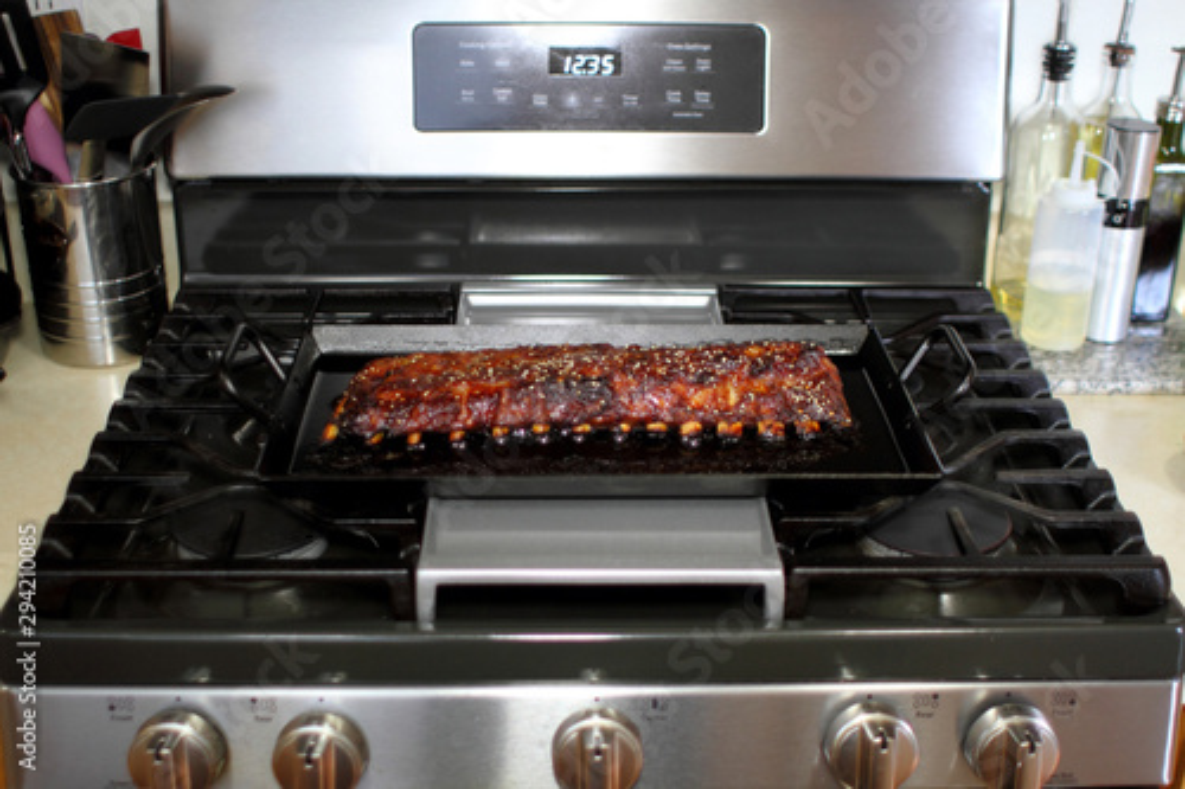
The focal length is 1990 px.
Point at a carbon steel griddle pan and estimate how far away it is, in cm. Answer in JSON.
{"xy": [600, 458], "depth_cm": 137.9}
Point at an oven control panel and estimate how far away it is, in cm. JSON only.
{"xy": [598, 738], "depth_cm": 124.0}
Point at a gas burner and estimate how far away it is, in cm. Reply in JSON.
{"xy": [242, 531], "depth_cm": 133.7}
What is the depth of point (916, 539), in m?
1.330
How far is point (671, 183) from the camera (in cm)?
164.0
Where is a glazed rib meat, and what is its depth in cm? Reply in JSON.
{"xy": [593, 389], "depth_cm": 141.1}
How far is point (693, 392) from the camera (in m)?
1.414
